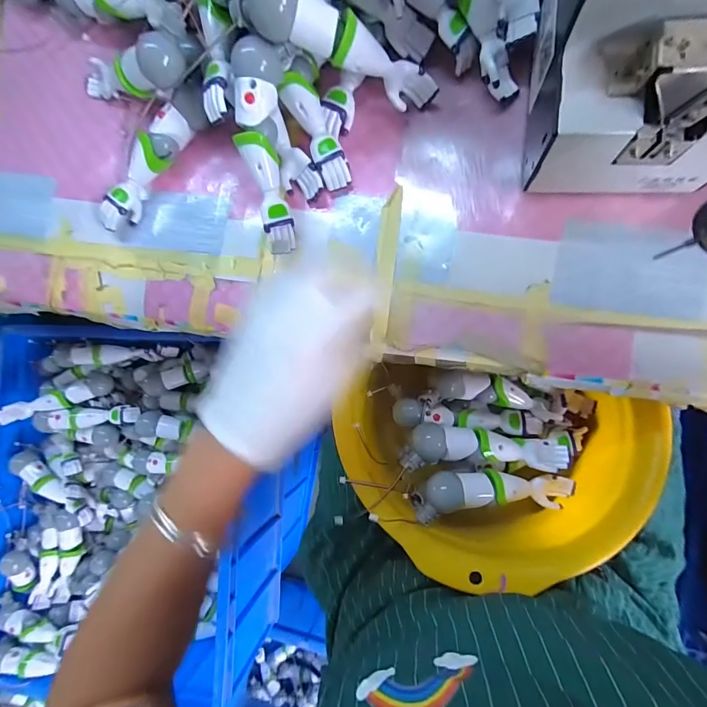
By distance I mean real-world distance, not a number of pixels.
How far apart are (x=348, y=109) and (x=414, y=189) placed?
3.45 inches

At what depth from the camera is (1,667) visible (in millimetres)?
546

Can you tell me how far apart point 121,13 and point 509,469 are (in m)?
0.563

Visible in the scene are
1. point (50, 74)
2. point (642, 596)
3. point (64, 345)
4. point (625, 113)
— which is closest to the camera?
point (625, 113)

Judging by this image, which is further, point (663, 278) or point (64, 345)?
point (64, 345)

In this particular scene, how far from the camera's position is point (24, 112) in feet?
1.336

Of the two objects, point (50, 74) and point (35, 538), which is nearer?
point (50, 74)

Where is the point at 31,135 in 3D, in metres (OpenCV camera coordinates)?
(-0.332, -0.225, 0.403)

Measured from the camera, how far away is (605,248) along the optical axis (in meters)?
0.306

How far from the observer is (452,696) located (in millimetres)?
197

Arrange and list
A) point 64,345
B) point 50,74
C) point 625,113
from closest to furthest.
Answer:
point 625,113 → point 50,74 → point 64,345

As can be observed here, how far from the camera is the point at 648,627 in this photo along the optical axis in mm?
339

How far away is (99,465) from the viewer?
0.657m

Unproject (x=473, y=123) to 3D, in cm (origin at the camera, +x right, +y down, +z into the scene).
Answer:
(10.5, -20.0, 33.6)

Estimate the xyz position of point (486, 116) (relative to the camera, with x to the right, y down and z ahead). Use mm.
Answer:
(115, -204, 333)

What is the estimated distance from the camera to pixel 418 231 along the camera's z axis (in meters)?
0.333

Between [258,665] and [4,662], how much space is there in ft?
2.339

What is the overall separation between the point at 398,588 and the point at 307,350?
263 mm

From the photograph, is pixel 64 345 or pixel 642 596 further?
pixel 64 345

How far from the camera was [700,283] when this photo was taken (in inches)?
11.49

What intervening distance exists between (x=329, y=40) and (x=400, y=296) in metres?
0.190

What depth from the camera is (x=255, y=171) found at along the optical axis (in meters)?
0.309

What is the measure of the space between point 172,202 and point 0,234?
191 mm
